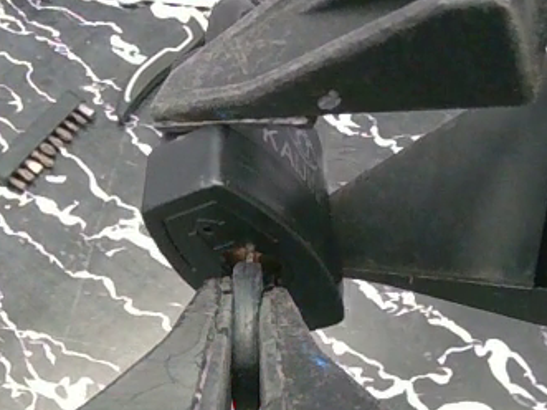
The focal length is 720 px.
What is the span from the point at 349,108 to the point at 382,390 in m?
0.300

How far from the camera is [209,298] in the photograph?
131mm

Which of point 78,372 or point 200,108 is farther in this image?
point 78,372

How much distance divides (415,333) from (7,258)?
23.9 centimetres

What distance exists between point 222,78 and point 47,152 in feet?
1.084

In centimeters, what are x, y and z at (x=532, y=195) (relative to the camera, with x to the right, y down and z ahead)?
(5.9, -0.2, 16.3)

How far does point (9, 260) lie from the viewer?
40.8 cm

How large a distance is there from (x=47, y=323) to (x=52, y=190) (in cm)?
8.6

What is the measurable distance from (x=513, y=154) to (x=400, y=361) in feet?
0.829

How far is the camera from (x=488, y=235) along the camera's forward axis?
16.3 cm

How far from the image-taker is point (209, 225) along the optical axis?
0.140 m

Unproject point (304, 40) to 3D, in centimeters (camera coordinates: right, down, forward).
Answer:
(0.6, -3.1, 13.5)

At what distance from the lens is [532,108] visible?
17.6cm

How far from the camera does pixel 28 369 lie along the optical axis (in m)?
0.378

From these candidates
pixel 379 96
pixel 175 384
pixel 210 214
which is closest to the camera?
pixel 175 384

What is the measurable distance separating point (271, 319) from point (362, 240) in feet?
0.208

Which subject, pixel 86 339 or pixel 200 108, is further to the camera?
pixel 86 339

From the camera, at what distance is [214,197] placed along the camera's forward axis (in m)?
0.134

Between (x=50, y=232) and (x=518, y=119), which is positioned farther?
(x=50, y=232)

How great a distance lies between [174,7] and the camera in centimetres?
52.3

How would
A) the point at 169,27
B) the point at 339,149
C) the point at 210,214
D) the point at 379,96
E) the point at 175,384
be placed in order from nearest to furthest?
1. the point at 175,384
2. the point at 379,96
3. the point at 210,214
4. the point at 339,149
5. the point at 169,27

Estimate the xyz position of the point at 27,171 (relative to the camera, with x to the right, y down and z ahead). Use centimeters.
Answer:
(-15.1, -2.1, 43.5)

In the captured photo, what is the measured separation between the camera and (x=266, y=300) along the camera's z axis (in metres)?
0.130
